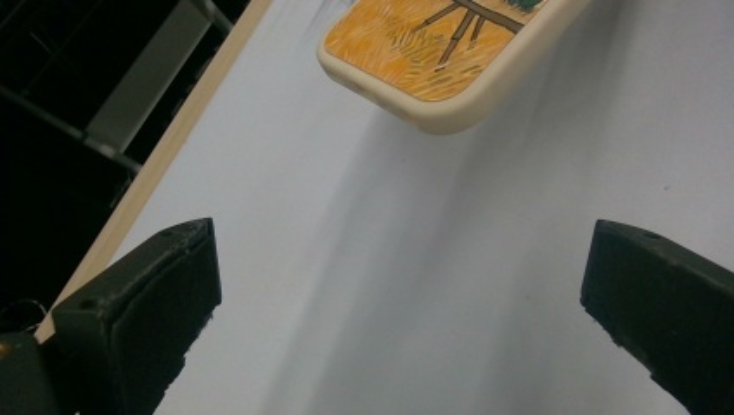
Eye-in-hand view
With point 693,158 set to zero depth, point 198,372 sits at 7.5 centimetres.
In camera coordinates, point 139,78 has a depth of 144.5 centimetres.
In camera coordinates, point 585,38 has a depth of 20.8 centimetres.
